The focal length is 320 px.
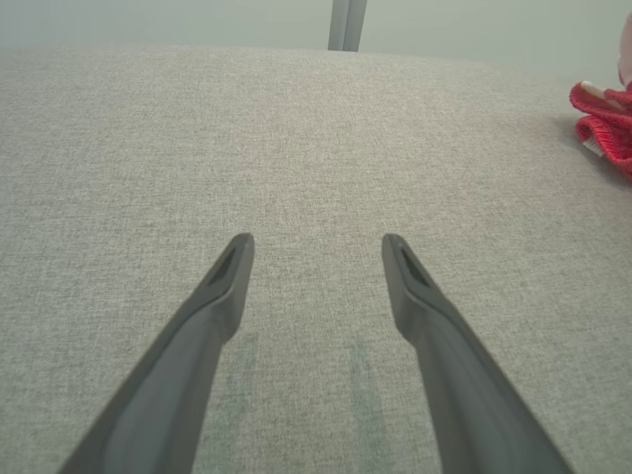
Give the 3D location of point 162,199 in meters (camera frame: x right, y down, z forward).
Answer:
(-0.082, -0.020, 0.170)

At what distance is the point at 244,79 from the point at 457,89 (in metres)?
0.194

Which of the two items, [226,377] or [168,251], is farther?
[168,251]

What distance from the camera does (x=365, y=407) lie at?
0.123 meters

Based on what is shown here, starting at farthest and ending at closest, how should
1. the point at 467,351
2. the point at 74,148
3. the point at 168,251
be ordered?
the point at 74,148 → the point at 168,251 → the point at 467,351

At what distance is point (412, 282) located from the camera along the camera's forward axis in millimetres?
88

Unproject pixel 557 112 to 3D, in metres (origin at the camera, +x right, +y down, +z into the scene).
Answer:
(0.224, -0.115, 0.293)

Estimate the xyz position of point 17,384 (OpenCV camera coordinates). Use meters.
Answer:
(-0.110, 0.055, 0.112)

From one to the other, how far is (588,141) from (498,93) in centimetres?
8.9

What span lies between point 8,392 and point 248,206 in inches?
4.85

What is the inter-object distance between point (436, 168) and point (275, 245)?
0.120m

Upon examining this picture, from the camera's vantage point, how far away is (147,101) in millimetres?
230

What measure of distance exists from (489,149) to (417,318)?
0.196 m

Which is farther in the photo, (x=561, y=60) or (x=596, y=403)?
(x=561, y=60)

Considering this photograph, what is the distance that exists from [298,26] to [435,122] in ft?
1.500

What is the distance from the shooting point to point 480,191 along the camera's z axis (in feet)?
0.656

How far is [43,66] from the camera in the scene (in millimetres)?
258

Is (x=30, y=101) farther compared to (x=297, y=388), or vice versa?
(x=30, y=101)

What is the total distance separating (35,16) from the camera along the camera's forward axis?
47.8cm

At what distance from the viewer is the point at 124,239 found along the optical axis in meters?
0.153

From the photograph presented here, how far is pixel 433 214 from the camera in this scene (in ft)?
0.603

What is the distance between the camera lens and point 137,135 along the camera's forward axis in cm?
20.2

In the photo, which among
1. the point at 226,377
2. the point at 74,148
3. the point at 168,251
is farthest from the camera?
the point at 74,148
